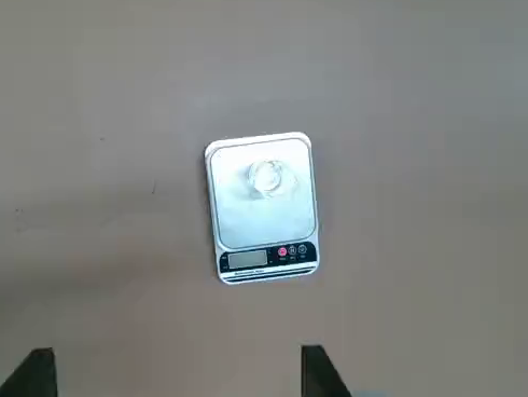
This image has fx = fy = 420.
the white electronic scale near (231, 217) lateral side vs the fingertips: Right.
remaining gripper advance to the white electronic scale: 41.6 cm.
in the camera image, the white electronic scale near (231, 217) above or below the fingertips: Above.
